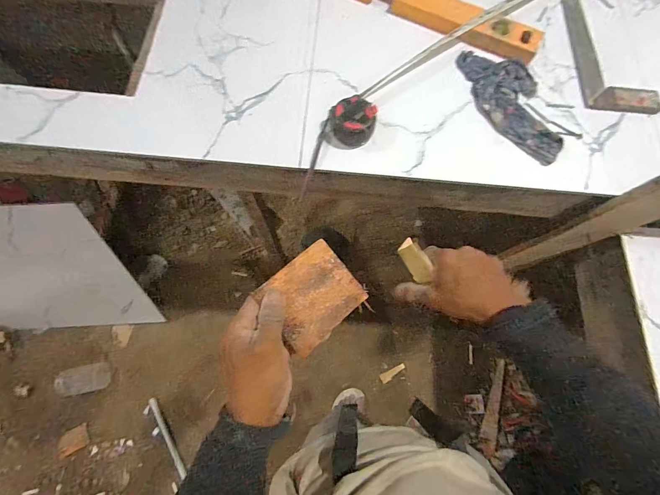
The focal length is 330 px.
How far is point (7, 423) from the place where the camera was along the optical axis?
3.866ft

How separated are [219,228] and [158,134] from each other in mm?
878

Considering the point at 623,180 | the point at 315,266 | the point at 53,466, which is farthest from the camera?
the point at 53,466

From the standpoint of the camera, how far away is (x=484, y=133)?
21.82 inches

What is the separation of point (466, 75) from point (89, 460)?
1.594 meters

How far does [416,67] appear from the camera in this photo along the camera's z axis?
1.929 feet

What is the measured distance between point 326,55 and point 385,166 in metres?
0.240

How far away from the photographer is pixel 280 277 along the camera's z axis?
0.354 meters

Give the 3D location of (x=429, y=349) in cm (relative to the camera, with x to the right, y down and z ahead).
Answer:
(37.7, 39.0, 126.1)

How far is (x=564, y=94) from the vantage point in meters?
0.588

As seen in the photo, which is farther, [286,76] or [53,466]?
[53,466]

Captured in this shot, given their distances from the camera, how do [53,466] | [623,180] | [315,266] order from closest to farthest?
[315,266]
[623,180]
[53,466]

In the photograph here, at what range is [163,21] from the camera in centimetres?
59.1

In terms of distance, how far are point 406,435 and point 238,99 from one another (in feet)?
1.925

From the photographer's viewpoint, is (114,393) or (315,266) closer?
(315,266)

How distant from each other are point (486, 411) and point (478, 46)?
3.845ft

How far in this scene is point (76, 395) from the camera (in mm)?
1175

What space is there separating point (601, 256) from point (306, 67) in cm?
69.0

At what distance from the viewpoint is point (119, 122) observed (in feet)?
1.746

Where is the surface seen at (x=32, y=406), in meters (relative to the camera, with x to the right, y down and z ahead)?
(-1.087, 0.583, 1.212)

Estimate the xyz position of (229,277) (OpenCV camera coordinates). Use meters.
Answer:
(-0.425, 0.129, 1.404)

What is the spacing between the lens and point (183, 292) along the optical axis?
4.419 feet

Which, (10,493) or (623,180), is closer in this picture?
(623,180)
